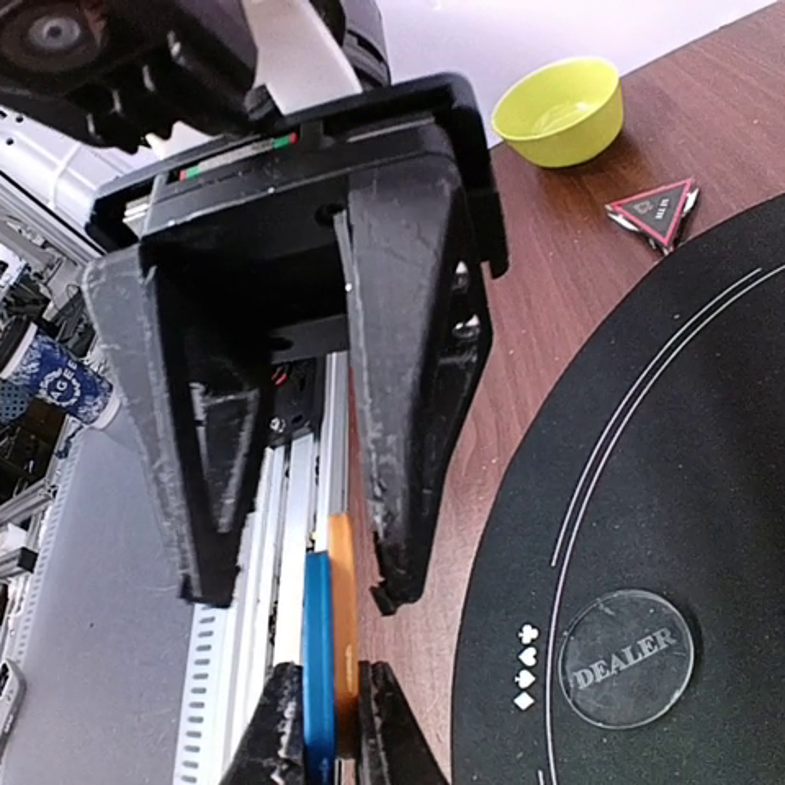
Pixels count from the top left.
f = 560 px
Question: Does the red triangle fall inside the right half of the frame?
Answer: yes

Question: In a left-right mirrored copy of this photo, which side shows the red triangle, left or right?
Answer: left

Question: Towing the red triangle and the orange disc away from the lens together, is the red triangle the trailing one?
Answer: no

